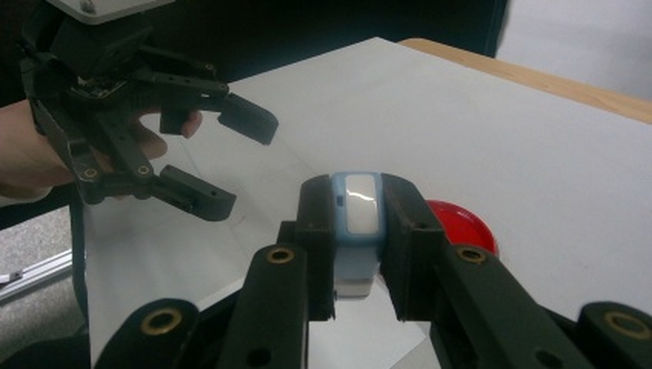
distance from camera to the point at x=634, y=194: 258 mm
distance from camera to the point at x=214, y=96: 223 mm
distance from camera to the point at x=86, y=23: 148 mm
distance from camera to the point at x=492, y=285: 61 mm
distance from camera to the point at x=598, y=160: 293 mm
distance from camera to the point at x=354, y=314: 206 mm
